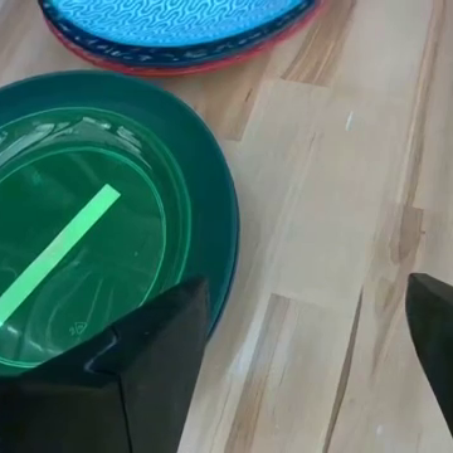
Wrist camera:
Q1. Give me the side offset to the lime green plate at (32, 272), measured from the fingertips. (Unit: metres) Count left as positive.
A1. 0.144

Q2. How far away along the pointing direction is the lime green plate at (32, 272) from the gripper fingertips? (Unit: metres)
A2. 0.098

Q3. Lining up with the red plate at (212, 63) — what's the left/right and up/down move for the gripper? (Unit: metres) Count left and up as positive.
A3. [0.052, 0.060]

Q4. How far must the end effector move forward until its tips are level with the red plate at (212, 63)? (Unit: metres)
A4. 0.164

